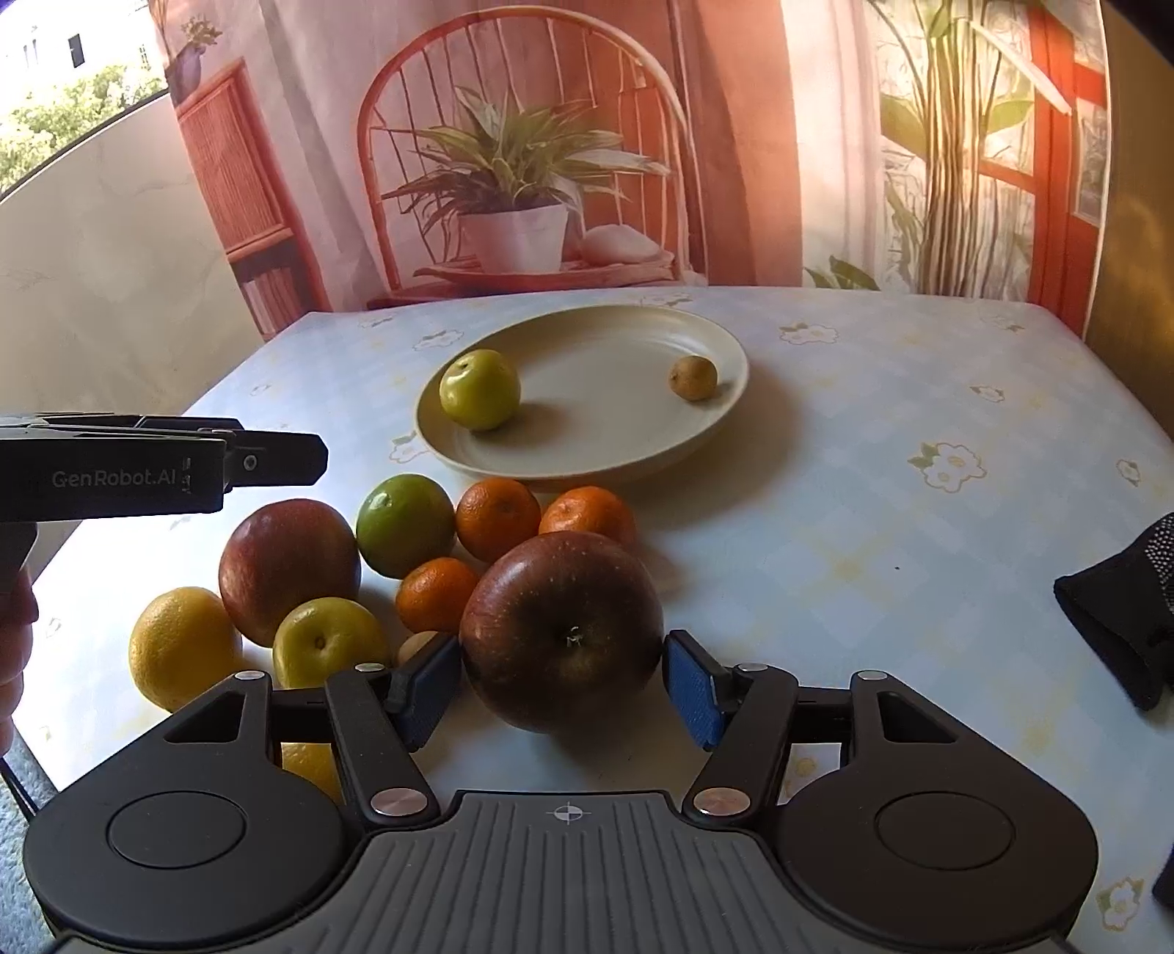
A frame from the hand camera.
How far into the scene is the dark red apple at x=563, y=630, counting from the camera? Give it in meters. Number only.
0.126
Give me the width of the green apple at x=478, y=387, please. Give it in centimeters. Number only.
4.7
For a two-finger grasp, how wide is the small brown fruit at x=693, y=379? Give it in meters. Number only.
0.028
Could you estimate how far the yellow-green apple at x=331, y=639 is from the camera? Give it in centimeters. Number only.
17.8
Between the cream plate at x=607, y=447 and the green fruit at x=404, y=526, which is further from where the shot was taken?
cream plate
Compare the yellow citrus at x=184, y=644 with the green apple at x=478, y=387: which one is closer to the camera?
yellow citrus
